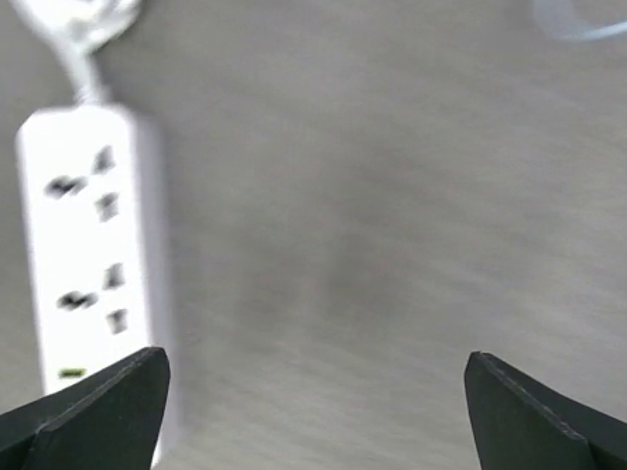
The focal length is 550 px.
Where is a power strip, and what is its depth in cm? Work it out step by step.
Pixel: (88, 157)
Endpoints: (29, 253), (168, 238)
Size in the image = √((168 − 29)² + (253 − 238)²) = 140 px
Actual size ≈ 5.9 cm
Distance from the camera = focal length × actual size ÷ size in the image = 550 × 5.9 ÷ 140 = 23.2 cm
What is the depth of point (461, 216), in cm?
24.9
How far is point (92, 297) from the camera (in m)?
0.237
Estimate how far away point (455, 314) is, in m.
0.255
